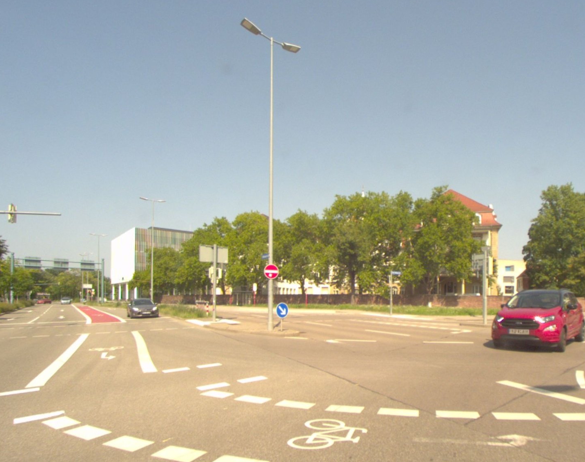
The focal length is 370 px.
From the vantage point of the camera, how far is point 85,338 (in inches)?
647

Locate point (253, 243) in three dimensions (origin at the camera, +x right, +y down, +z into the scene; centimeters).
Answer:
(-600, 233, 6594)

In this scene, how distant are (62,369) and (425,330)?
13239 mm

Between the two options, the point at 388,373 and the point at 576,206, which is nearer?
the point at 388,373

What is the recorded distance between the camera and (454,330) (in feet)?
51.5

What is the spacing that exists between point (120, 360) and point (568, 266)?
6845cm

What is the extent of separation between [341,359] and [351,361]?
1.20 ft

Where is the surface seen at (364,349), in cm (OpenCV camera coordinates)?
(224, 359, 1078)

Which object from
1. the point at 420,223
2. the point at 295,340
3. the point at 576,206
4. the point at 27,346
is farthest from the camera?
the point at 576,206

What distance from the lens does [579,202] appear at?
192 feet

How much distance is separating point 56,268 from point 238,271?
85.9 ft

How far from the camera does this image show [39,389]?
740cm

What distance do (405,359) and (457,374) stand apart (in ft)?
6.45

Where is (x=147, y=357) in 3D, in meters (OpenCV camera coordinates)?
(-4.00, 3.60, 10.89)

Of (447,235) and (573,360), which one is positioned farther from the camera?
(447,235)

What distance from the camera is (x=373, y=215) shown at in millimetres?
55819

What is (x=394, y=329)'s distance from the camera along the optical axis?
16696 mm

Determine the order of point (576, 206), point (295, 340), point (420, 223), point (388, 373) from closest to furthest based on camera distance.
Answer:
point (388, 373), point (295, 340), point (420, 223), point (576, 206)

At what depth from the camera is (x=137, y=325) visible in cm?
2260

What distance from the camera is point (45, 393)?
23.3ft

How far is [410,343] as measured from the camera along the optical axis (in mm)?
11661

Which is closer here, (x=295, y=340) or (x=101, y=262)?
(x=295, y=340)

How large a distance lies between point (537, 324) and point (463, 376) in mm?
3212
